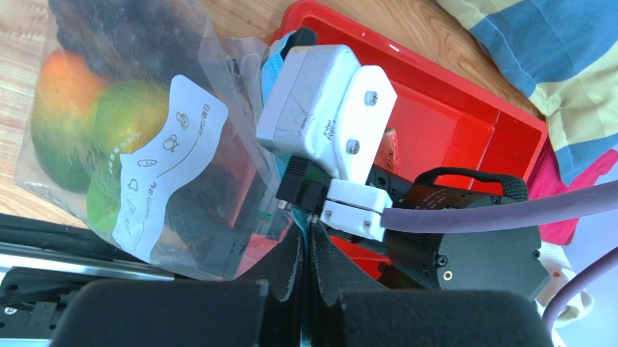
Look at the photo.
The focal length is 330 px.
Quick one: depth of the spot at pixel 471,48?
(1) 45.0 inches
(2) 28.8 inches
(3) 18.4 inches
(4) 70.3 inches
(3)

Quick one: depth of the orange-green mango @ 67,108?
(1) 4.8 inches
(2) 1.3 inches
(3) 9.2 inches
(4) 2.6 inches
(3)

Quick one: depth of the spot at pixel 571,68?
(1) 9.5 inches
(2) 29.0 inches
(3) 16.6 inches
(3)

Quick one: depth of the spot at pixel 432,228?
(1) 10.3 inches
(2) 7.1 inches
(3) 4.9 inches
(3)

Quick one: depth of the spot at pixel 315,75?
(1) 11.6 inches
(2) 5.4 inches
(2)

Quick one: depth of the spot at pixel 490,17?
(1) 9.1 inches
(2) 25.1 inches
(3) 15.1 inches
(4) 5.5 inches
(3)

